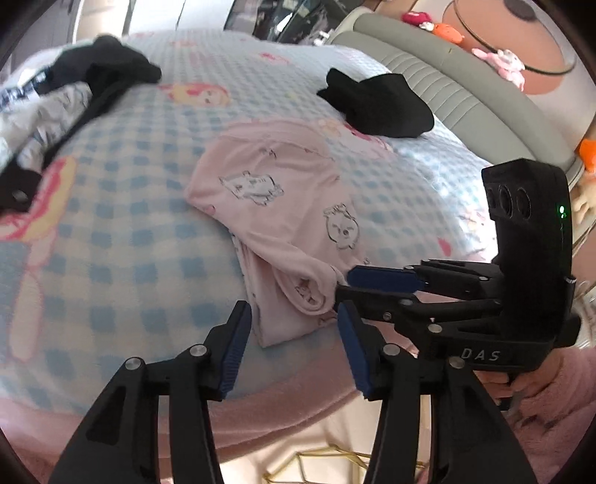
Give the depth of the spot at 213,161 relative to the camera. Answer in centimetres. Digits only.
16.6

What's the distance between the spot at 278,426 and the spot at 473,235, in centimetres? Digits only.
46.9

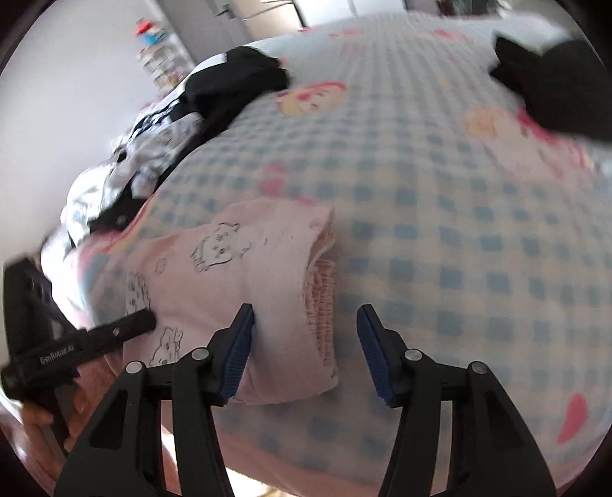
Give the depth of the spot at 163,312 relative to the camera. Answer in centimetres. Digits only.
14.0

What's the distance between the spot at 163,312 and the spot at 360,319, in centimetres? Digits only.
13.1

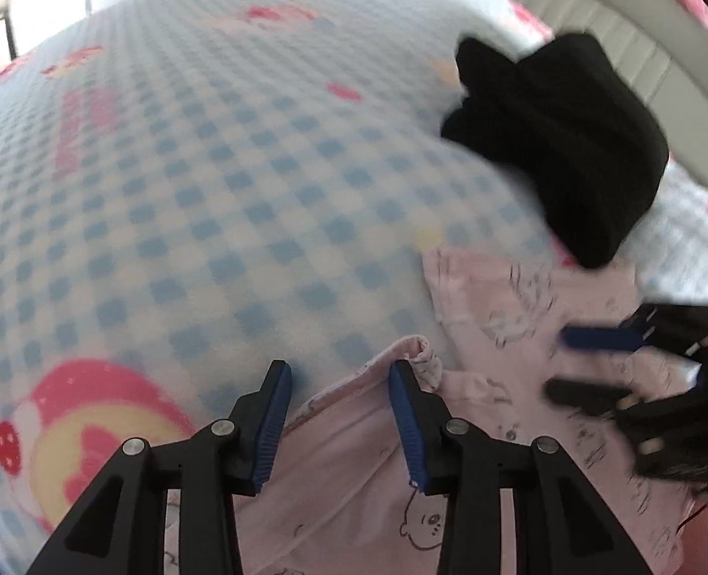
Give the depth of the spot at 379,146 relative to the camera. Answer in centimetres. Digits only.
20.4

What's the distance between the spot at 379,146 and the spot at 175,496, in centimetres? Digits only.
23.5

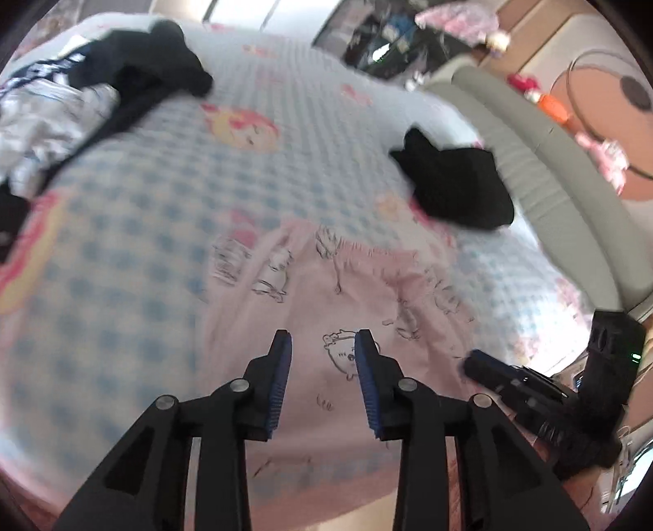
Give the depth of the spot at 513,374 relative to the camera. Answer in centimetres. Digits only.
14.3

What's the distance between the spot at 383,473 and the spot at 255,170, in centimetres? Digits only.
32.8

